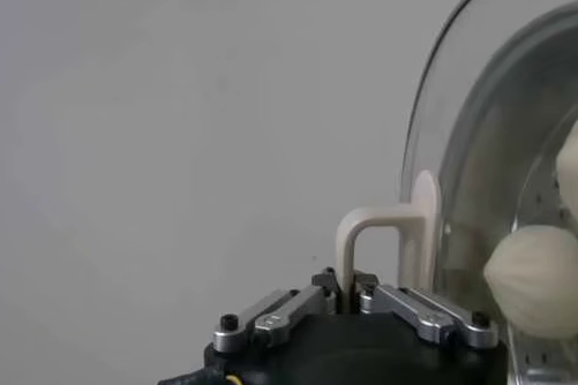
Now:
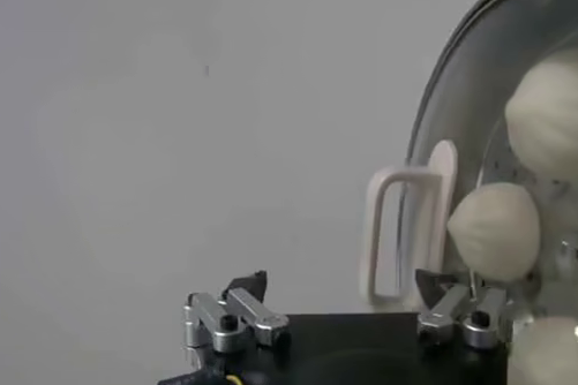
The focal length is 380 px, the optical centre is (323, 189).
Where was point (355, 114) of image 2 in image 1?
[382, 130]
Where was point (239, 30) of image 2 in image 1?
[259, 45]
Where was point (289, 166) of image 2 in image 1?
[313, 186]
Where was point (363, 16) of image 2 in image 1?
[390, 25]
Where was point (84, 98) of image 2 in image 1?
[107, 120]
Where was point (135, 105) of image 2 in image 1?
[156, 126]
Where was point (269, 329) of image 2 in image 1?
on the gripper
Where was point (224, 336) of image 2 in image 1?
on the gripper
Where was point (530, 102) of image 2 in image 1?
out of view
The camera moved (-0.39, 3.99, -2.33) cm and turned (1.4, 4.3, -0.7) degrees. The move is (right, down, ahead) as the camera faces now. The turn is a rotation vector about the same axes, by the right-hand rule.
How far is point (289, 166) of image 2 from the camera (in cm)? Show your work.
Same point in image 1: (313, 186)
Lens distortion: small
Without the rotation = (313, 186) rotated by (-1.4, -4.3, 0.7) degrees = (284, 195)
Shift in y = 195 - 166 = 29 px
Pixels from centre = 195 - 189 = 6 px
Depth = (focal length × move down - pixels from centre × move ahead) / shift = (380 × 3.99 - 6 × (-2.33)) / 29 = (1516.2 - (-13.98)) / 29 = 1530.18 / 29 = 52.8 cm
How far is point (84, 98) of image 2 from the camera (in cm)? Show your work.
Same point in image 1: (107, 120)
Lens distortion: small
Without the rotation = (107, 120) rotated by (-1.4, -4.3, 0.7) degrees = (69, 124)
Shift in y = 124 - 98 = 26 px
Pixels from centre = 124 - 189 = -65 px
Depth = (focal length × move down - pixels from centre × move ahead) / shift = (380 × 3.99 - (-65) × (-2.33)) / 26 = (1516.2 - 151.45) / 26 = 1364.75 / 26 = 52.5 cm
